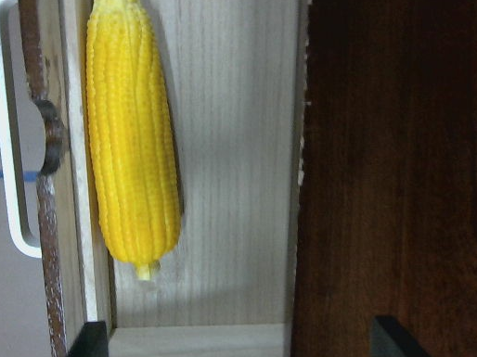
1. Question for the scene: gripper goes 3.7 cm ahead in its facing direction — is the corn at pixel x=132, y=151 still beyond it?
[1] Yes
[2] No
[1] Yes
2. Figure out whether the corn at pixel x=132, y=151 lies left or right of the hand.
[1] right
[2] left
[2] left
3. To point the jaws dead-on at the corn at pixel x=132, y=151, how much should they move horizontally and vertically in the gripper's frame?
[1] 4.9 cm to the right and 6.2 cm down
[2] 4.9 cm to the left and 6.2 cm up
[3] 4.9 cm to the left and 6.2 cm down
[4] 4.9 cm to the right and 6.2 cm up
[2] 4.9 cm to the left and 6.2 cm up
